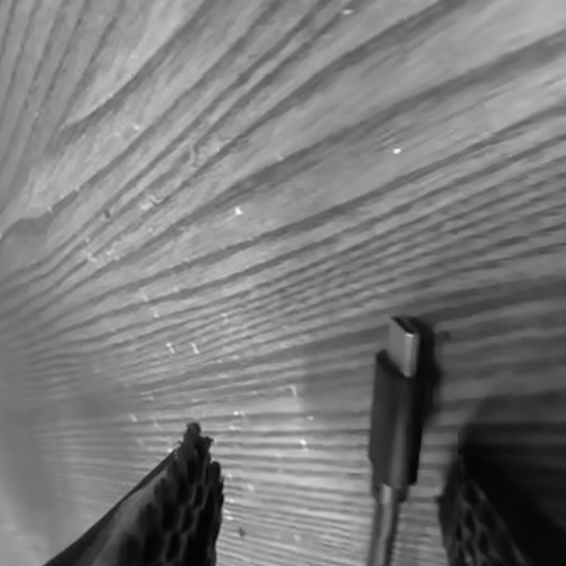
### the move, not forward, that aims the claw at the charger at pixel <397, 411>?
0.9 centimetres right, 1.0 centimetres up

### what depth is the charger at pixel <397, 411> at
9.4 centimetres

